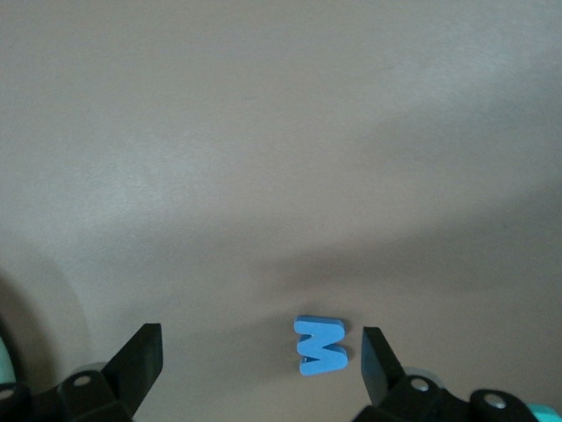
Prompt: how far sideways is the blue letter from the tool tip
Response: 3.3 centimetres right.

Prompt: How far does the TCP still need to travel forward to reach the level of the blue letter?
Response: 5.0 centimetres.

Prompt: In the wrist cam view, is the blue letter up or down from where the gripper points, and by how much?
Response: 2.6 centimetres down.

